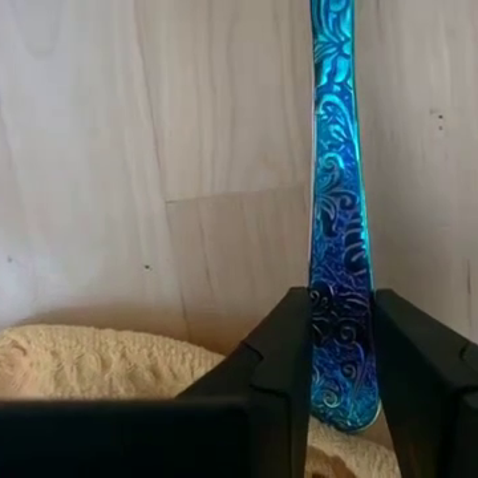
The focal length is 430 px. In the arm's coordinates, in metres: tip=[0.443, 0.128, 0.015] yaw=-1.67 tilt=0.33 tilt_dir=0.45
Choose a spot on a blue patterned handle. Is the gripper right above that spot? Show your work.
Blue patterned handle: at (344, 404)
Where the gripper would land: (343, 312)
Offset right in the picture ≈ 0.001 m
Offset up in the picture ≈ -0.020 m
Picture right, in the arm's axes = (cos(yaw), sin(yaw)) = (cos(-1.67), sin(-1.67)) = (-0.099, -0.995)
Picture up, in the arm's axes = (-sin(yaw), cos(yaw)) = (0.995, -0.099)
Move = offset right × picture right + offset up × picture up = 0.001 × (-0.099, -0.995) + (-0.020) × (0.995, -0.099) = (-0.020, 0.001) m
New position = tip + move = (0.443, 0.128) + (-0.020, 0.001) = (0.423, 0.129) m
Distance to move = √((-0.020)² + 0.001²) = 0.02002 m
Lined up (within 0.02 m)? 0.02002 ≥ 0.02, so no
